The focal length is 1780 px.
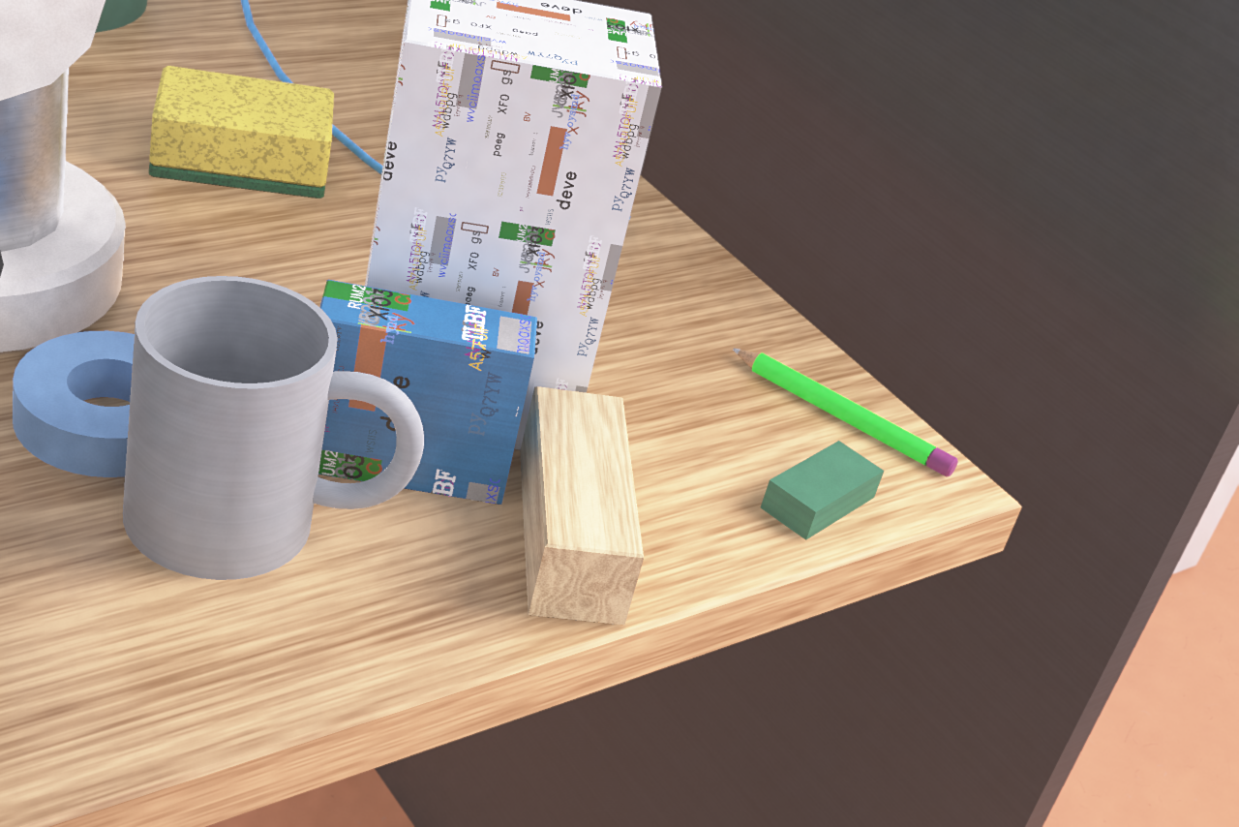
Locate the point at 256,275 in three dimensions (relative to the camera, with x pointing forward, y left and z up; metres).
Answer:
(0.819, 0.167, 0.063)

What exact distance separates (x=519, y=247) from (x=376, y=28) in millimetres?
415

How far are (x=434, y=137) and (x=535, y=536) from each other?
154 millimetres

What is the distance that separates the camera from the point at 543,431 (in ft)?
2.32

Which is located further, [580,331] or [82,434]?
[580,331]

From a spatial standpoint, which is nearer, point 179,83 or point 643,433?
point 643,433

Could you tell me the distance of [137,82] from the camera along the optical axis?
944mm

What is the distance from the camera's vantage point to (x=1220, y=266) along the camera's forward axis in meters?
0.84

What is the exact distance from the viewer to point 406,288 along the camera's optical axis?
0.70 metres

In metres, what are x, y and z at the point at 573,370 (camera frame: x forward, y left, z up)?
(0.729, 0.019, 0.018)

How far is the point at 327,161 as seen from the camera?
2.868 feet

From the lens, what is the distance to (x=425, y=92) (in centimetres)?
65.4

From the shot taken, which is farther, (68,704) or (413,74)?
(413,74)

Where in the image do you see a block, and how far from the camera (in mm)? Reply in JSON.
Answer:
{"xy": [822, 489], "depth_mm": 750}

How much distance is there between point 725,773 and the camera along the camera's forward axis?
1.24m

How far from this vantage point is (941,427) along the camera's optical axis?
1.01m

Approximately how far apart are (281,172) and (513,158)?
9.44 inches

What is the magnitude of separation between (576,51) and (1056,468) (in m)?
0.41
